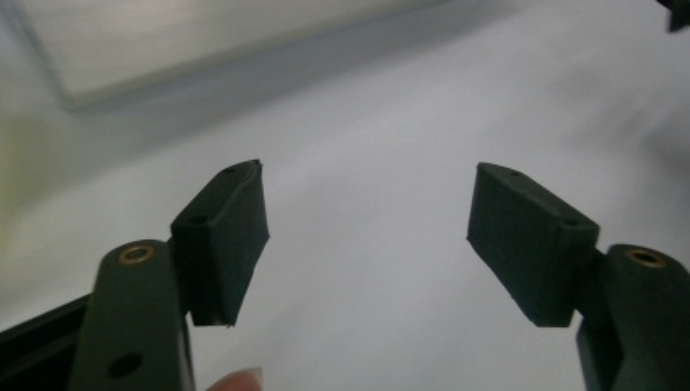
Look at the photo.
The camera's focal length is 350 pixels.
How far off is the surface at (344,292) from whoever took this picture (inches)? That's 7.4 in.
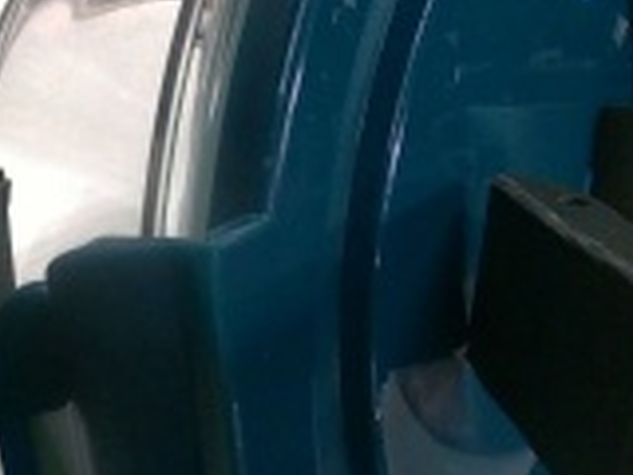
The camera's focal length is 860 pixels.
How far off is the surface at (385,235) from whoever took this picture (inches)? That's 3.9 in.
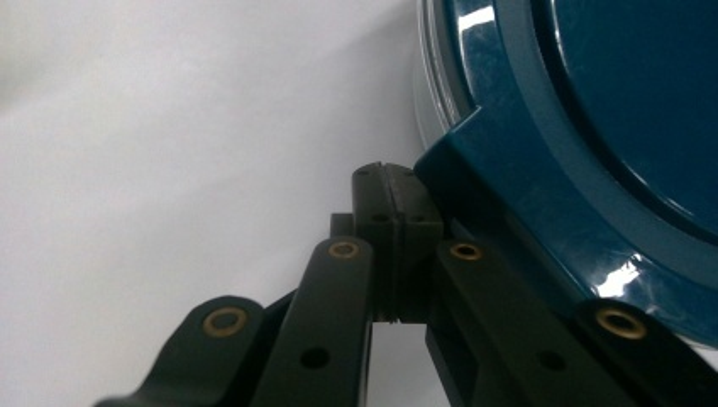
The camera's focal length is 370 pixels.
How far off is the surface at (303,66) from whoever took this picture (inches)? That's 5.2 in.
